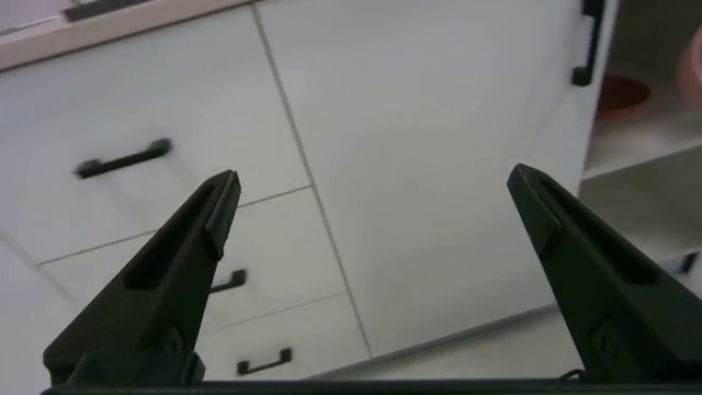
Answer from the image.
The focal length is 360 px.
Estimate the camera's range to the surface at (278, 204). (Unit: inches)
18.9 inches
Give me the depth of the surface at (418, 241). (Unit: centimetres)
55.8 centimetres
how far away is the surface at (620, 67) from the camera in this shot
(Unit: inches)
32.4 inches
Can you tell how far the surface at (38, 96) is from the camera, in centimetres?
36.5 centimetres
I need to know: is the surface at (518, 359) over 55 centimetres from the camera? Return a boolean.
True
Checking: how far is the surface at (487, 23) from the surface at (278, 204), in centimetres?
32.3 centimetres
